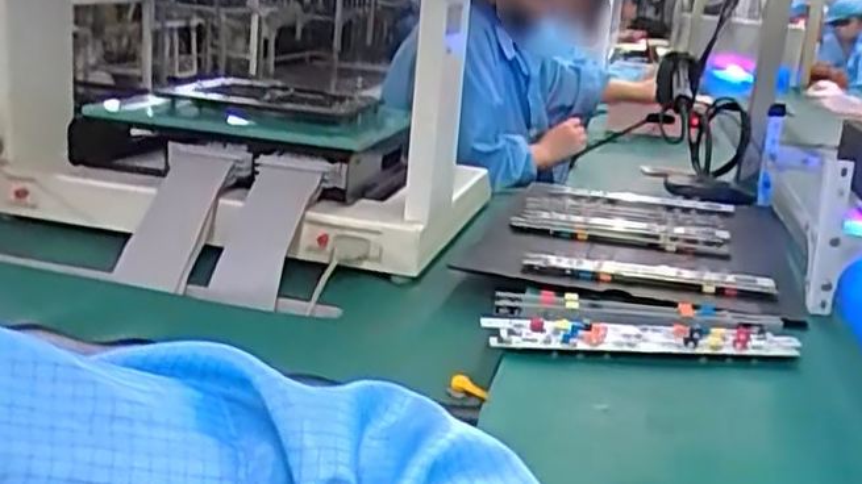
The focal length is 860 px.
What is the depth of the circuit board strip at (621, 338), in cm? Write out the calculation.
Endpoints: (489, 332), (801, 345)
Physical size ~ 30.1 cm
Apparent size = sqrt((801 - 489)**2 + (345 - 332)**2) = 312 px
Depth = focal length * physical size / apparent size = 860 * 30.1 / 312 = 83.0 cm
